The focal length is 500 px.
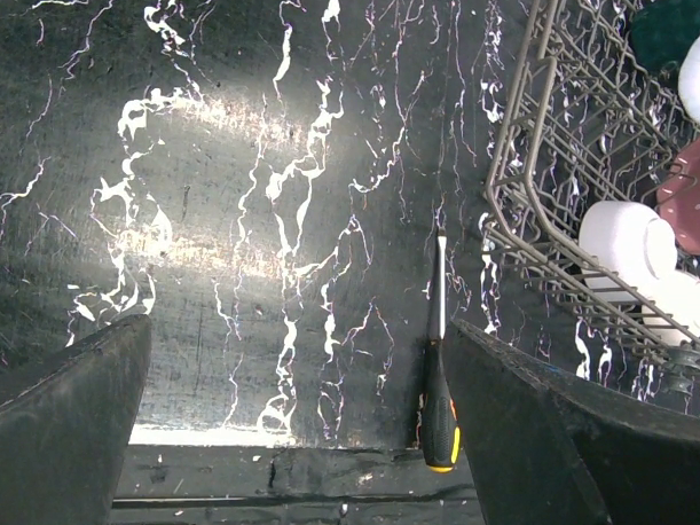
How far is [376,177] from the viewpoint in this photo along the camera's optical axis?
1.351ft

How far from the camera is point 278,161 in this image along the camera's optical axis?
1.191ft

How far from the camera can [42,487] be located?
3.29 inches

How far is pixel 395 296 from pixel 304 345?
0.304 ft

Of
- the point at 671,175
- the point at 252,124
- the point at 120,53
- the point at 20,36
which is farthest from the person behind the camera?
the point at 671,175

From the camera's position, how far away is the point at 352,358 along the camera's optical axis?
38.2cm

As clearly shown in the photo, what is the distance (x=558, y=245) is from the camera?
476 mm

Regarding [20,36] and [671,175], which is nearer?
[20,36]

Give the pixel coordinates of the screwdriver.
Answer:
[437, 379]

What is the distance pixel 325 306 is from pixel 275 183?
98 mm

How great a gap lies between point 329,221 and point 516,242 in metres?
0.17

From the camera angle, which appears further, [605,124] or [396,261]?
[605,124]

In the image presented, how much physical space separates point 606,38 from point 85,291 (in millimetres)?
634

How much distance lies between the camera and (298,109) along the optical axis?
37.7cm

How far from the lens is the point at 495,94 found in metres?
0.50

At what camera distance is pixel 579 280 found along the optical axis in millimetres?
488

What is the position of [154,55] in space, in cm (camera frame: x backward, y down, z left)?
(-31.9, -13.8, 13.1)

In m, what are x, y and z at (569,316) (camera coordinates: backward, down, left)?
(-0.533, 0.057, -0.226)
